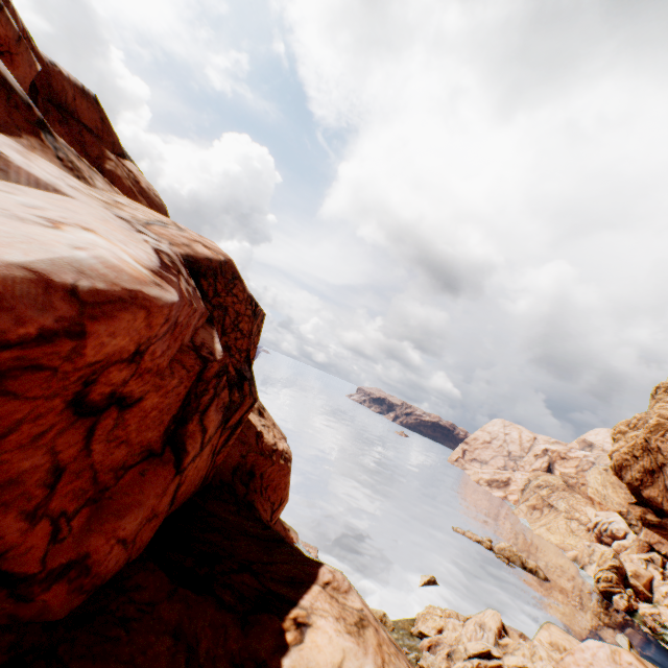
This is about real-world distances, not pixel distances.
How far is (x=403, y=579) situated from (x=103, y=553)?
4639cm

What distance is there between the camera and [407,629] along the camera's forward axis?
32656 mm

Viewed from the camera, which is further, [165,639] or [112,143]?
[112,143]

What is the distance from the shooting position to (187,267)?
1015 centimetres

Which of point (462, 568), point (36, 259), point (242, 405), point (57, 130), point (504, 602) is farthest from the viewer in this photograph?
point (462, 568)

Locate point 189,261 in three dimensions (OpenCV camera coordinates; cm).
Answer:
(-447, -224, 1033)

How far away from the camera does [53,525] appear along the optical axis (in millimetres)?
5250

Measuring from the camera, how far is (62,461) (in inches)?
211

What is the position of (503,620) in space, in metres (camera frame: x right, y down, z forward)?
(21.36, 36.08, 42.06)

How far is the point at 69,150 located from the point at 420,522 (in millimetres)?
71422

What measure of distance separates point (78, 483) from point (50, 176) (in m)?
6.99

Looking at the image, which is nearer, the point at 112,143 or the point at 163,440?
the point at 163,440

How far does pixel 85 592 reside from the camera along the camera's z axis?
5770mm

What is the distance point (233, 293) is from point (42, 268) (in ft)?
25.5

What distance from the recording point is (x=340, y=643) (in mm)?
7496

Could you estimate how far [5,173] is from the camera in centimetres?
671

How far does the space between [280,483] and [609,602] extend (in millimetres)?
82429

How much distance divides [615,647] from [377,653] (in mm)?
28806

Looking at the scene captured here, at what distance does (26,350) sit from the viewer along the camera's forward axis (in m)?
3.74

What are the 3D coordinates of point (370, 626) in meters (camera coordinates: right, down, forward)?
(0.88, 7.18, 8.20)

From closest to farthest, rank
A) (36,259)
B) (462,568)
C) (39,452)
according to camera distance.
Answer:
1. (36,259)
2. (39,452)
3. (462,568)

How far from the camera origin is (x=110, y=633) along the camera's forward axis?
5.62 meters
